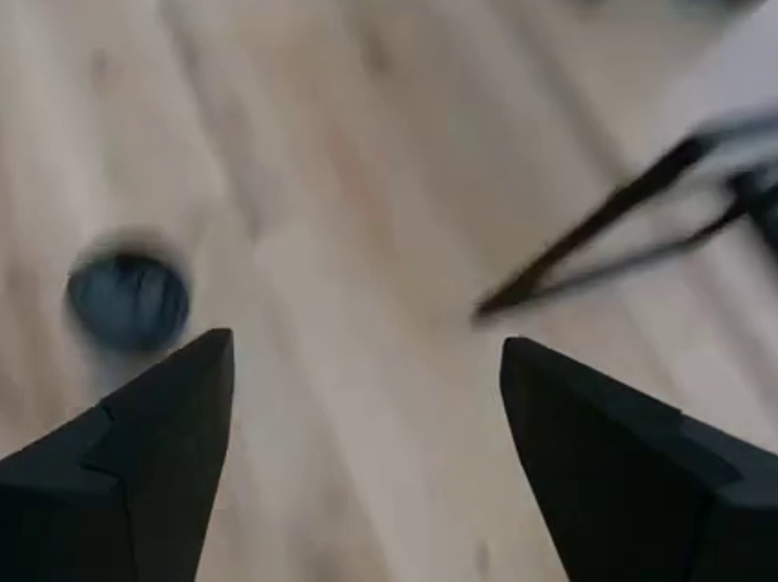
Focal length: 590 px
Input: Quick check: fingertips to the dark-lidded jar, along the approach axis, how far? Give it in inches.
Output: The fingertips would draw even with the dark-lidded jar after a forward move of 3.8 in.
Input: Is the target, the dark-lidded jar, left or right of where the fingers are?
Output: For alignment with the dark-lidded jar, the direction of travel is left.
